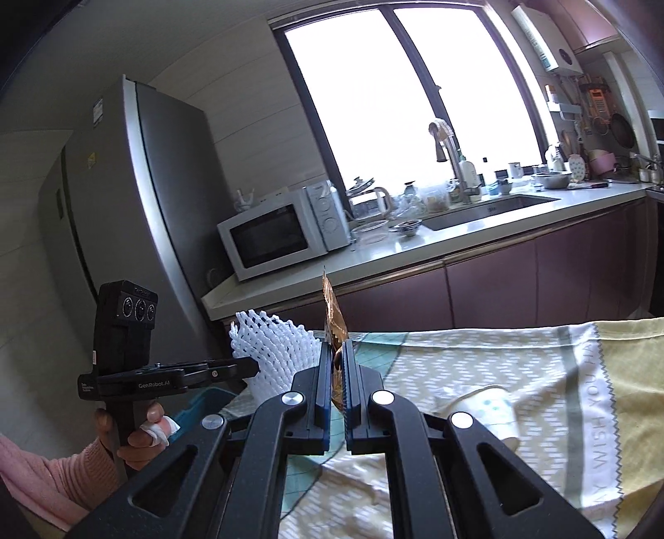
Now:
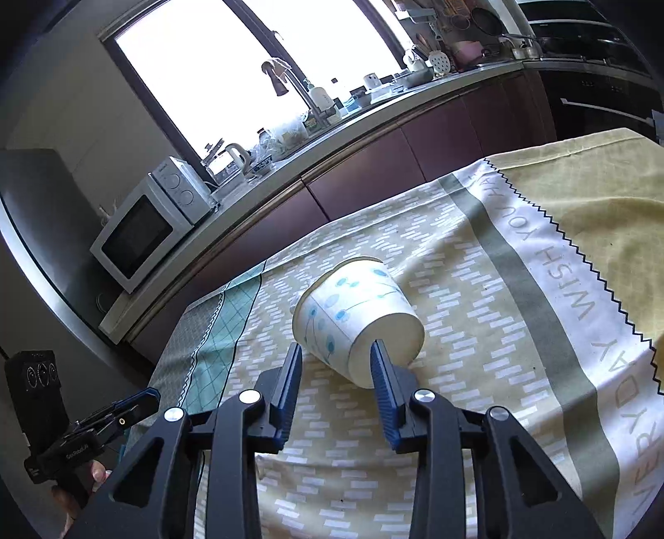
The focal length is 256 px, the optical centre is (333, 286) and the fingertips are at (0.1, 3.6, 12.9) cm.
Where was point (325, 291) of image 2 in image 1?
[476, 404]
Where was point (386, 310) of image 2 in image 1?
[509, 434]
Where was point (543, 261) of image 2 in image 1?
[594, 425]
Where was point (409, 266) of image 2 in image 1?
[521, 399]
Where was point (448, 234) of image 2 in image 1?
[550, 384]
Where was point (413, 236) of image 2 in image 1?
[527, 373]
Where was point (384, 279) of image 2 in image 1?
[510, 409]
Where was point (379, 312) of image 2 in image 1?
[506, 434]
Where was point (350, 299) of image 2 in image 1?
[492, 419]
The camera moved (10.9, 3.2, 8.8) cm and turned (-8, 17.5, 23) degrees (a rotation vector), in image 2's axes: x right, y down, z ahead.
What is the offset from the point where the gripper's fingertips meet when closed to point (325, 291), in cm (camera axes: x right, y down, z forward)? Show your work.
Same point in image 1: (476, 404)
Lens distortion: too large to triangulate
Estimated depth ≈ 16.2 cm
Right of the camera = (x - centre x) × depth / focal length = (325 - 333) × 16.2 / 256 = -0.5 cm
Down from the camera = (y - centre y) × depth / focal length = (291 - 286) × 16.2 / 256 = 0.3 cm
Offset = (right, down, depth) - fingertips = (-0.5, 0.3, 16.2) - (0.1, 3.6, 12.9) = (-0.6, -3.3, 3.3) cm
Would the fingertips close on that exact spot? no
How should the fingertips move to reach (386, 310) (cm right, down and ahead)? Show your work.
Same point in image 1: (509, 434)
Lens distortion: too large to triangulate
Estimated depth ≈ 13.1 cm
Right of the camera = (x - centre x) × depth / focal length = (386 - 333) × 13.1 / 256 = 2.7 cm
Down from the camera = (y - centre y) × depth / focal length = (310 - 286) × 13.1 / 256 = 1.2 cm
Offset = (right, down, depth) - fingertips = (2.7, 1.2, 13.1) - (0.1, 3.6, 12.9) = (2.6, -2.4, 0.2) cm
Would the fingertips close on that exact spot? no
